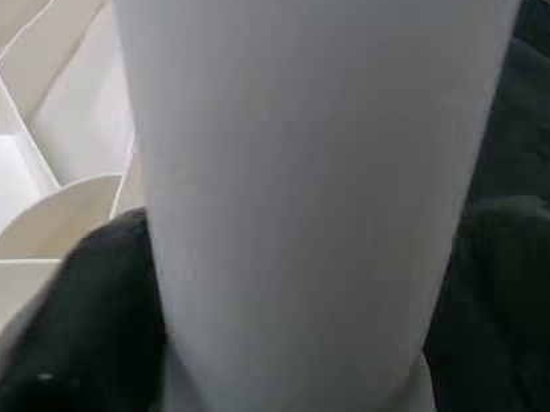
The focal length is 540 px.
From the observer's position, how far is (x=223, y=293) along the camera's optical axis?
0.058 m

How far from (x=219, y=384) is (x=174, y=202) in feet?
0.078

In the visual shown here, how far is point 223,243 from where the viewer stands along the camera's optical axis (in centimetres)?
5.5

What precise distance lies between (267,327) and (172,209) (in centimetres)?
1.6

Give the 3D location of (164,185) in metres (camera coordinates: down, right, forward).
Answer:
(-0.002, -0.012, 0.057)

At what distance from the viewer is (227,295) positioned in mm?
58

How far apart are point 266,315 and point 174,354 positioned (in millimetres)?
18

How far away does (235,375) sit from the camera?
0.064m

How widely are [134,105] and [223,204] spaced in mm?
15

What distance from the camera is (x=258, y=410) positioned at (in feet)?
0.214

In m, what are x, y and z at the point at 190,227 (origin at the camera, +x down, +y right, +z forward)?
(0.002, -0.009, 0.056)

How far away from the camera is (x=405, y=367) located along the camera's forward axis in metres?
0.067

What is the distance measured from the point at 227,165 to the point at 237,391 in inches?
1.13

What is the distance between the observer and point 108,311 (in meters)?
0.062

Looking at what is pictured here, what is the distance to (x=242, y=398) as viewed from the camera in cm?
6.5

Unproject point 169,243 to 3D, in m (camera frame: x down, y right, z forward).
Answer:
(0.004, -0.012, 0.060)

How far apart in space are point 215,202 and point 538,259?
1.76 inches

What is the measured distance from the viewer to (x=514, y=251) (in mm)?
75
